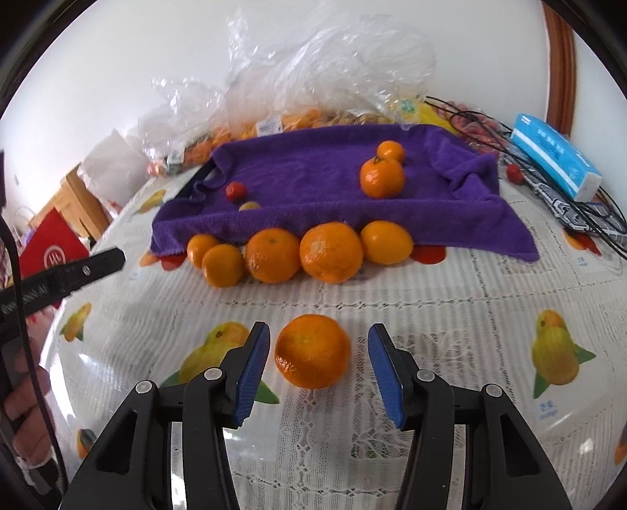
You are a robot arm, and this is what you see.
### Can you tell how far the spot at pixel (430, 314) is from the camera, in centimeters? Roughly is fine.
15 centimeters.

### Is it the case that the spot at pixel (333, 300) lies farther from the camera than the spot at pixel (430, 381)?
Yes.

### camera to the spot at pixel (435, 384) distance pls
Measure in centimeters. Roughly is fine.
7 centimeters.

